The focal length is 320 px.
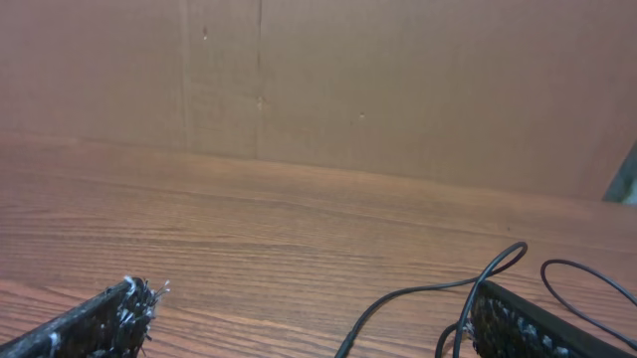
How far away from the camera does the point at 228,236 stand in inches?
16.44

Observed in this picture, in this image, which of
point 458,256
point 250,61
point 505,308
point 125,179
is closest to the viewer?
point 505,308

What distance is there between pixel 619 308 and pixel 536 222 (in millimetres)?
174

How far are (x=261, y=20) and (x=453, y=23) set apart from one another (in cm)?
31.6

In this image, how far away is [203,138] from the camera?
0.651 metres

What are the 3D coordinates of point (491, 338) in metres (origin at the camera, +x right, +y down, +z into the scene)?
(0.047, 0.043, 0.086)

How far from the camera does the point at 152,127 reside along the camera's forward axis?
0.655 meters

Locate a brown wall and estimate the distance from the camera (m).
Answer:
[399,89], 0.567 m

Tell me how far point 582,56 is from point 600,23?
0.047 m

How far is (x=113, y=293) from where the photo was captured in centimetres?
7.7

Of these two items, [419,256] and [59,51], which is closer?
[419,256]

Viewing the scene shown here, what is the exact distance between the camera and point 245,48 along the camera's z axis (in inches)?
22.44

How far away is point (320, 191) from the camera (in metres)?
0.551

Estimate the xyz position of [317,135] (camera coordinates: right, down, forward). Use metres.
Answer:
(0.003, -0.080, 0.619)

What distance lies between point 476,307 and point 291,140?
1.824 feet

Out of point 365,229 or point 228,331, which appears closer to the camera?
point 228,331

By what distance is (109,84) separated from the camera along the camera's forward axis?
2.059 ft

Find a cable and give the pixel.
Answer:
[413, 289]

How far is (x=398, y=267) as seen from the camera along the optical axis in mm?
389
